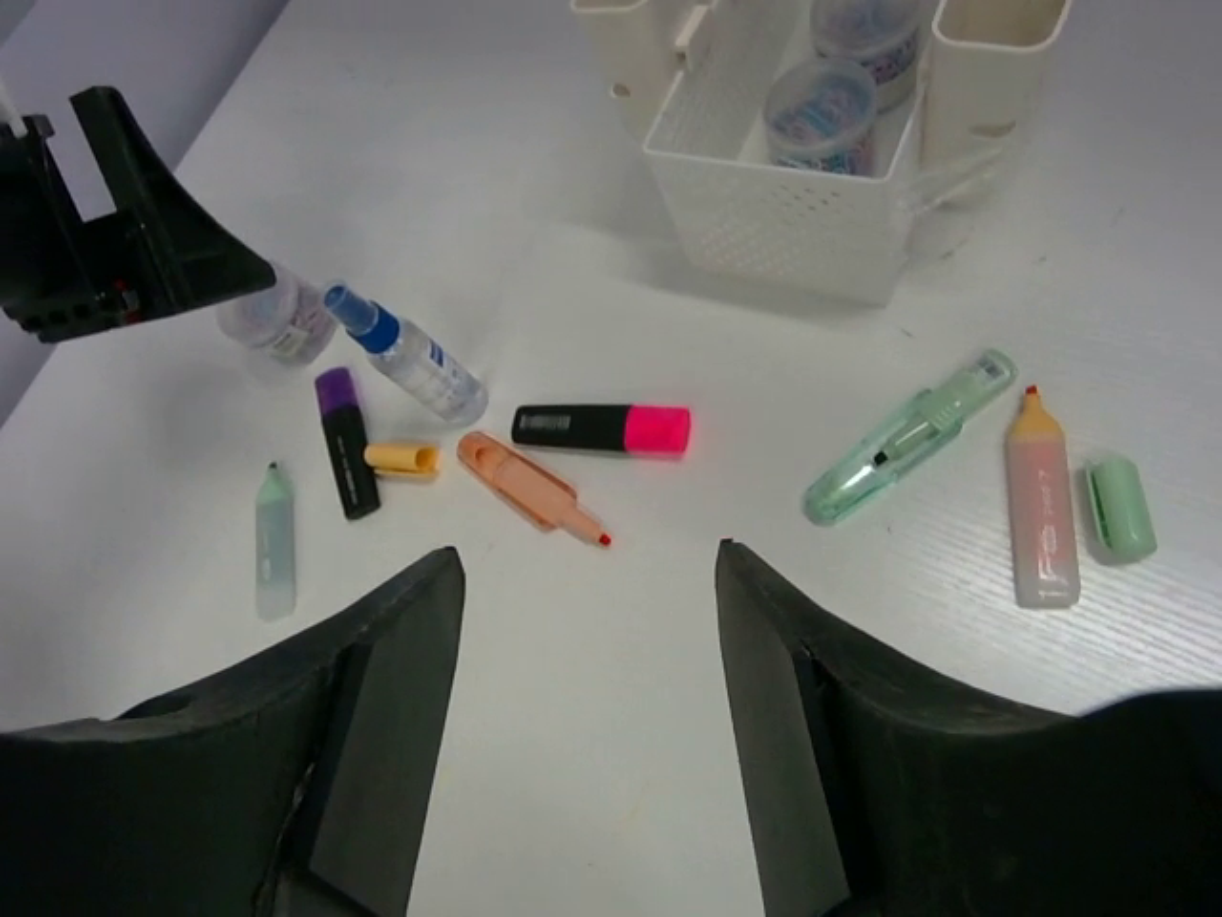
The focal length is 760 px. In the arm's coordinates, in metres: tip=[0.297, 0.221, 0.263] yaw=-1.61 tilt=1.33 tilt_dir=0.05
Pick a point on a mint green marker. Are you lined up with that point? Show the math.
Mint green marker: at (936, 415)
Going straight down, the gripper lands at: (772, 709)
Offset right in the image ≈ 0.095 m
Offset up in the image ≈ 0.130 m
Image right, in the arm's axes = (cos(yaw), sin(yaw)) = (cos(-1.61), sin(-1.61)) = (-0.039, -0.999)
Image up, in the arm's axes = (-sin(yaw), cos(yaw)) = (0.999, -0.039)
Move = offset right × image right + offset up × image up = 0.095 × (-0.039, -0.999) + 0.130 × (0.999, -0.039) = (0.126, -0.100) m
Target = tip + move = (0.297, 0.221) + (0.126, -0.100) = (0.423, 0.121) m
Distance to move = √(0.126² + (-0.100)²) = 0.161 m
Lined up (within 0.02 m)? 0.161 ≥ 0.02, so no
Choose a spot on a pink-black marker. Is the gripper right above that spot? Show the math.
Pink-black marker: at (604, 428)
Going straight down, the gripper lands at: (772, 709)
Offset right in the image ≈ -0.074 m
Offset up in the image ≈ 0.149 m
Image right, in the arm's axes = (cos(yaw), sin(yaw)) = (cos(-1.61), sin(-1.61)) = (-0.039, -0.999)
Image up, in the arm's axes = (-sin(yaw), cos(yaw)) = (0.999, -0.039)
Move = offset right × image right + offset up × image up = -0.074 × (-0.039, -0.999) + 0.149 × (0.999, -0.039) = (0.152, 0.068) m
Target = tip + move = (0.297, 0.221) + (0.152, 0.068) = (0.449, 0.289) m
Distance to move = √(0.152² + 0.068²) = 0.167 m
Lined up (within 0.02 m)? 0.167 ≥ 0.02, so no
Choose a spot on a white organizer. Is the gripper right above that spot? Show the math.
White organizer: at (825, 234)
Going straight down, the gripper lands at: (772, 709)
Offset right in the image ≈ 0.057 m
Offset up in the image ≈ 0.208 m
Image right, in the arm's axes = (cos(yaw), sin(yaw)) = (cos(-1.61), sin(-1.61)) = (-0.039, -0.999)
Image up, in the arm's axes = (-sin(yaw), cos(yaw)) = (0.999, -0.039)
Move = offset right × image right + offset up × image up = 0.057 × (-0.039, -0.999) + 0.208 × (0.999, -0.039) = (0.206, -0.065) m
Target = tip + move = (0.297, 0.221) + (0.206, -0.065) = (0.503, 0.156) m
Distance to move = √(0.206² + (-0.065)²) = 0.216 m
Lined up (within 0.02 m)? 0.216 ≥ 0.02, so no
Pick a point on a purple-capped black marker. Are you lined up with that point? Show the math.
Purple-capped black marker: at (337, 392)
Going straight down, the gripper lands at: (772, 709)
Offset right in the image ≈ -0.256 m
Offset up in the image ≈ 0.206 m
Image right, in the arm's axes = (cos(yaw), sin(yaw)) = (cos(-1.61), sin(-1.61)) = (-0.039, -0.999)
Image up, in the arm's axes = (-sin(yaw), cos(yaw)) = (0.999, -0.039)
Move = offset right × image right + offset up × image up = -0.256 × (-0.039, -0.999) + 0.206 × (0.999, -0.039) = (0.216, 0.248) m
Target = tip + move = (0.297, 0.221) + (0.216, 0.248) = (0.513, 0.469) m
Distance to move = √(0.216² + 0.248²) = 0.329 m
Lined up (within 0.02 m)? 0.329 ≥ 0.02, so no
